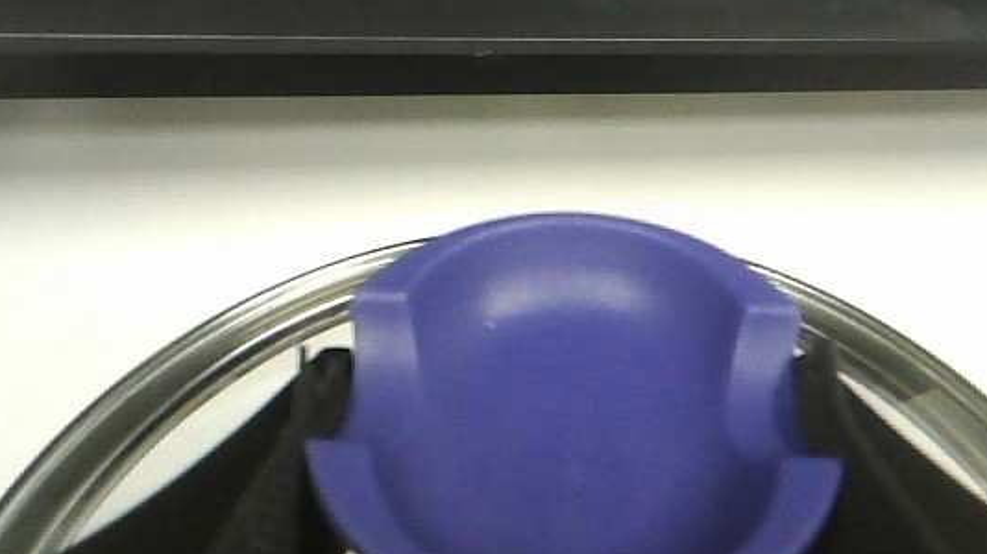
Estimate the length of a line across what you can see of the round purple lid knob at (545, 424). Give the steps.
Actual size ~ 5.3 cm
Edge pixels: (344, 424), (799, 424)
Apparent size = 799 - 344 = 455 px
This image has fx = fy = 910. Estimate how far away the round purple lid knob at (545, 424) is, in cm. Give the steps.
Depth = focal length * actual size / apparent size = 910 * 5.3 / 455 = 10.6 cm
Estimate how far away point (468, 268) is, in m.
0.122
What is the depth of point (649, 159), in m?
0.442
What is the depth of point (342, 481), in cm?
9.2
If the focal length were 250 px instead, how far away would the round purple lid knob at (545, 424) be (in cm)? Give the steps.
Depth = focal length * actual size / apparent size = 250 * 5.3 / 455 = 2.9 cm
